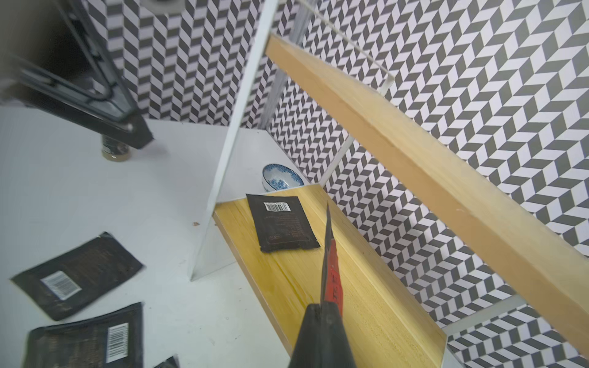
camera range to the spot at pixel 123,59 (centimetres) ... 43.8
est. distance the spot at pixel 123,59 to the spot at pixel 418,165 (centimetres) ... 61.6
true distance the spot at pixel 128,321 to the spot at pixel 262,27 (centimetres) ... 34.6
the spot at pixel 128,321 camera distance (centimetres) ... 26.1
